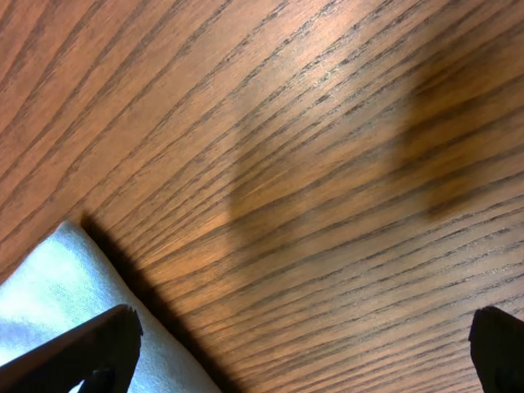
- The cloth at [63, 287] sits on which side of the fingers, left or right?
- Left
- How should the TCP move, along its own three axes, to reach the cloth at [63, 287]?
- 0.102 m to the left / 0.026 m down / 0.046 m forward
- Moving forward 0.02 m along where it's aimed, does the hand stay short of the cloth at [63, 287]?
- Yes
